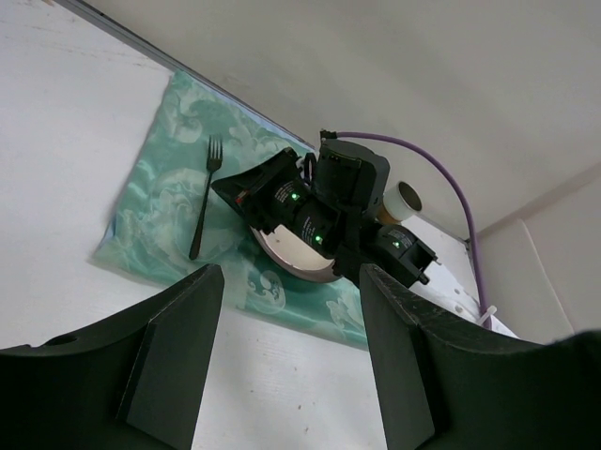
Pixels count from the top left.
What's the depth of point (344, 187) in this frame? 0.364m.
i need the depth for point (213, 187) 0.488m.
Not the pixel distance, the real one: how far is point (157, 425) from point (383, 235)? 0.312m.
How far are point (165, 69) and point (153, 102) from each other? 0.091m.
Could you estimate how far point (199, 386) is from the camera? 0.117m.
What distance separates point (153, 102) from the camera? 0.550m.
